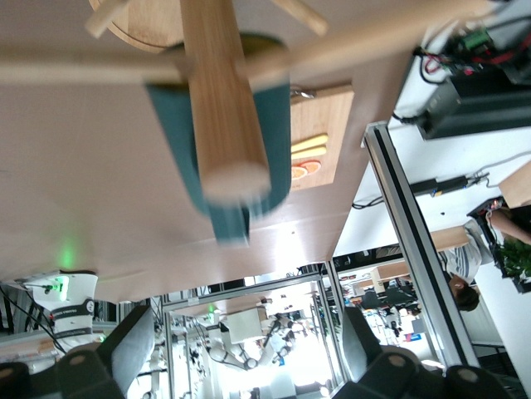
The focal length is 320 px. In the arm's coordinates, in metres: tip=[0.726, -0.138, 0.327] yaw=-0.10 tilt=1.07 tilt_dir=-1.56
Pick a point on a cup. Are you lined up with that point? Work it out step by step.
Cup: at (274, 125)
Where the gripper would land if lowered straight down: (232, 240)
Error right in the picture ≈ 0.033 m
Error up in the picture ≈ 0.040 m
Picture right, in the arm's axes = (cos(yaw), sin(yaw)) = (cos(-0.10), sin(-0.10)) = (0.995, -0.100)
Picture up, in the arm's axes = (-sin(yaw), cos(yaw)) = (0.100, 0.995)
Move = error right × picture right + error up × picture up = 0.033 × (0.995, -0.100) + 0.040 × (0.100, 0.995) = (0.037, 0.037) m
Target = tip + move = (0.726, -0.138) + (0.037, 0.037) = (0.763, -0.101) m
Length of the move = √(0.037² + 0.037²) = 0.052 m
Lined up (within 0.02 m)? 0.052 ≥ 0.02, so no
